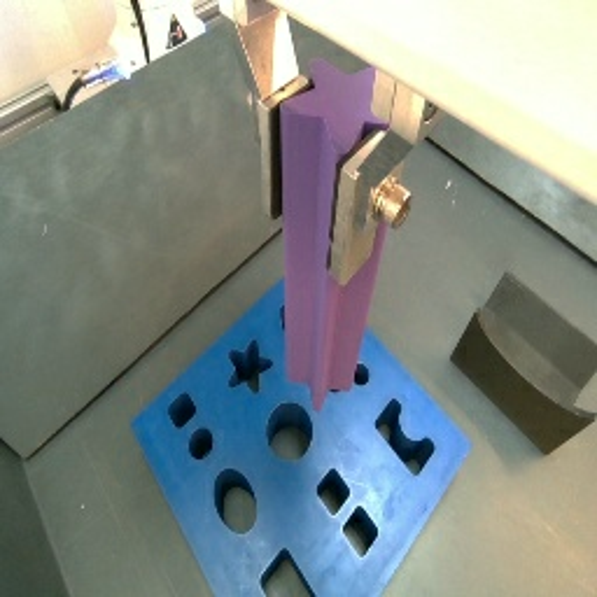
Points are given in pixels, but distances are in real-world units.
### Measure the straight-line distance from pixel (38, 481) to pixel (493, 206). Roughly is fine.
624 mm

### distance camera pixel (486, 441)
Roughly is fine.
380 mm

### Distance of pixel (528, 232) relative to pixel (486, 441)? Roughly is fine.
257 mm

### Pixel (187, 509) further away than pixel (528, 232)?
No

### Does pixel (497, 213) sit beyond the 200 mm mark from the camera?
Yes

